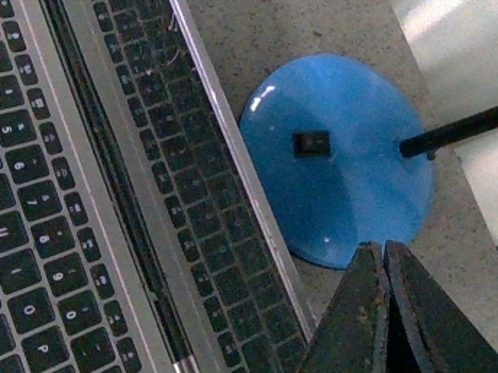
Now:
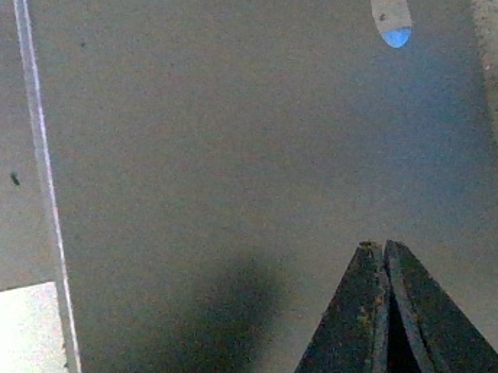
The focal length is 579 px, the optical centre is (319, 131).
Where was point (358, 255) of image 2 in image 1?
on the gripper
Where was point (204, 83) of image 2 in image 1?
out of view
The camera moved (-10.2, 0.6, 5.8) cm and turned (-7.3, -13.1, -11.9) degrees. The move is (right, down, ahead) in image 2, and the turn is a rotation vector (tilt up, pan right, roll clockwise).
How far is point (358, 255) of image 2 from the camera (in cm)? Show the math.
In image 1: it moves with the camera, so can't triangulate
Depth by eye: about 9.2 cm
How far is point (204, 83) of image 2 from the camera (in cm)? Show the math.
In image 1: out of view, so can't triangulate
Depth by eye: about 11.0 cm
